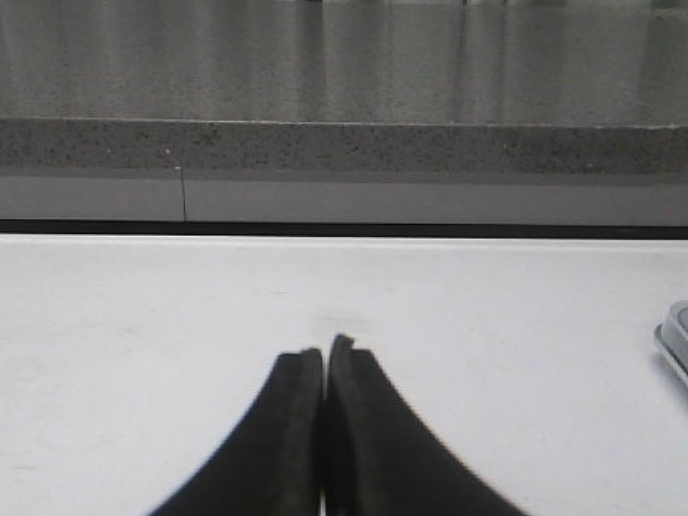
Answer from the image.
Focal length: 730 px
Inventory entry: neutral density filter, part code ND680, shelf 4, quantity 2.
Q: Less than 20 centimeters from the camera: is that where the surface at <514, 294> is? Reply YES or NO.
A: NO
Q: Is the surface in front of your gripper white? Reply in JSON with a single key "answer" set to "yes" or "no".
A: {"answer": "yes"}
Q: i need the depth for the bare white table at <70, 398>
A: Depth: 39.9 centimeters.
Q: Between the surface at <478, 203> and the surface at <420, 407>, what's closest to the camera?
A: The surface at <420, 407>, by the look of it.
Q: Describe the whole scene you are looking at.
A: A plain white surface fills most of the view, with the dark tips of my gripper reaching in from the bottom centre. Part of a grey object pokes in at the right edge. Behind the white surface there is a dark gap, a plain grey band and a glossy, speckled grey surface.
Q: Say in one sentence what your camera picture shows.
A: It shows a mostly empty white surface with dark gripper fingers at the bottom, a grey object cut off at the right edge, and a speckled grey surface beyond.
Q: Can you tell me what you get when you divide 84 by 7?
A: 84 divided by 7 is 12.
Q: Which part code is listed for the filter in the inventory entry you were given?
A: ND680
